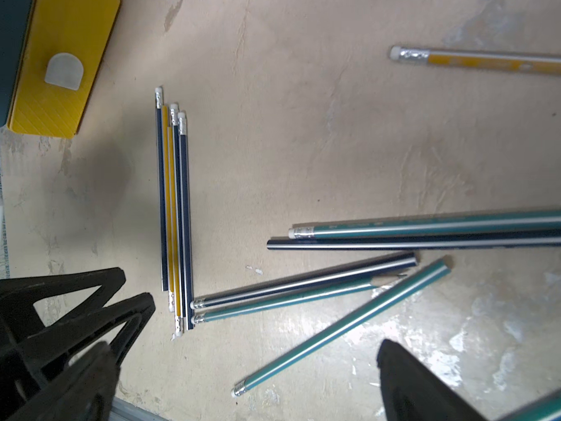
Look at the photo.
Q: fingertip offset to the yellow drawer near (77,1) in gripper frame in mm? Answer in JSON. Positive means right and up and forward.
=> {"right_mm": -172, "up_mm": 130, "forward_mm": 272}
